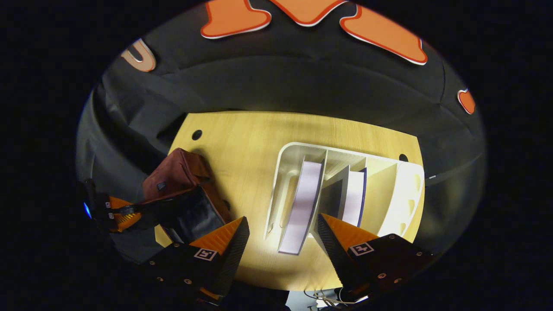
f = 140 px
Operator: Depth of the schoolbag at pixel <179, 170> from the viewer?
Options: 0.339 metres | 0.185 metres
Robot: 0.339 metres
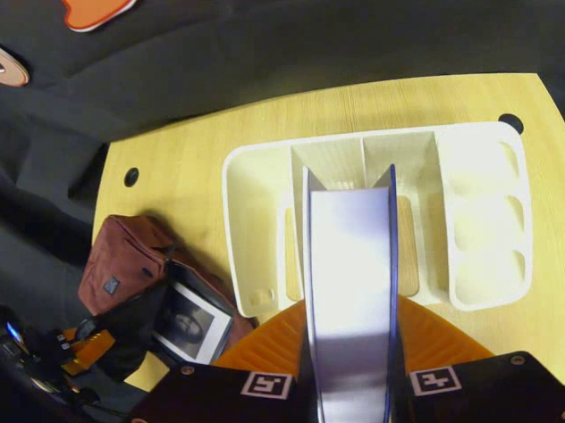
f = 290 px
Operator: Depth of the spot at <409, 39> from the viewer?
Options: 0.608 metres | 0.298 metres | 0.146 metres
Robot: 0.298 metres
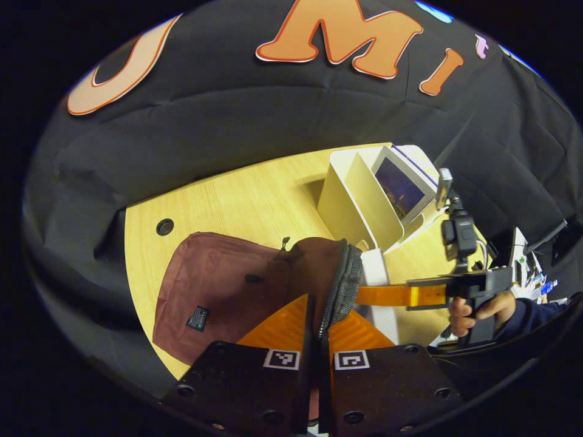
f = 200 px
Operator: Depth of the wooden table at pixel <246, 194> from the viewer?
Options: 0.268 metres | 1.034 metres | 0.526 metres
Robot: 0.526 metres
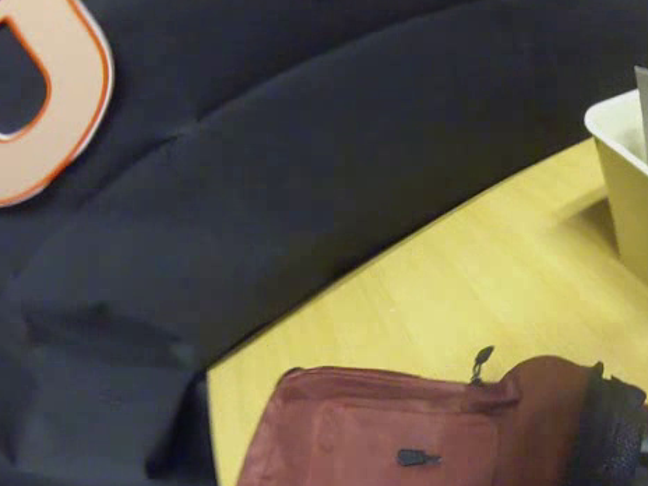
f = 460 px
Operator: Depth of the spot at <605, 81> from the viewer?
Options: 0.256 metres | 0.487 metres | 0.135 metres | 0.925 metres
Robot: 0.487 metres
